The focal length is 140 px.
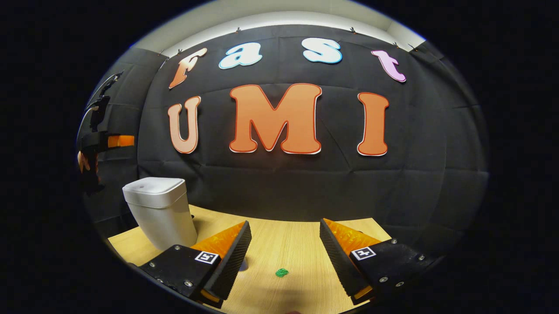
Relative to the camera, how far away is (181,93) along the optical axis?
54.7 centimetres

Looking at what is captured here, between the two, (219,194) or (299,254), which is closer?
(299,254)

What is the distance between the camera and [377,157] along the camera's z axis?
50.3cm

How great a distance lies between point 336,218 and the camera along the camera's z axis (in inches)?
23.29

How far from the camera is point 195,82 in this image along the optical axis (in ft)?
1.75

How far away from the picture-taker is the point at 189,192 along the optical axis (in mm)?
670

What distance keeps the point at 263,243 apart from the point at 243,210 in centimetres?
22.2

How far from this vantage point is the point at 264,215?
0.63 meters

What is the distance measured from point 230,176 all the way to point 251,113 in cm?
32.1

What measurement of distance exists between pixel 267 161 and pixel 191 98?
536 millimetres

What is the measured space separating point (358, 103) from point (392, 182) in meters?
0.45

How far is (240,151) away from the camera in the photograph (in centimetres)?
56.9

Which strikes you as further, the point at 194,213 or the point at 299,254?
the point at 194,213

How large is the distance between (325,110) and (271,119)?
0.21 meters

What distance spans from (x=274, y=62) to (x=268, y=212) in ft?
2.56

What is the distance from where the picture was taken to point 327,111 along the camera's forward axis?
0.49 metres

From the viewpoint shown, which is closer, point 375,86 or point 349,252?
point 349,252

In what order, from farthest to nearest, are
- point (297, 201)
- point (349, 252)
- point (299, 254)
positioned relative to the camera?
point (297, 201) > point (299, 254) > point (349, 252)

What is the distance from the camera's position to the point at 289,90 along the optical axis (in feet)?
1.60

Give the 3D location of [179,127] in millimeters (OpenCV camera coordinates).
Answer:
(-535, -199, 590)

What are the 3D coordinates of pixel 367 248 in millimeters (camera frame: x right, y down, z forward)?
(62, 70, 66)

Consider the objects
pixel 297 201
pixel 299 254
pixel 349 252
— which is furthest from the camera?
pixel 297 201

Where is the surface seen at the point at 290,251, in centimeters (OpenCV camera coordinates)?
(3.9, 39.8, 43.8)
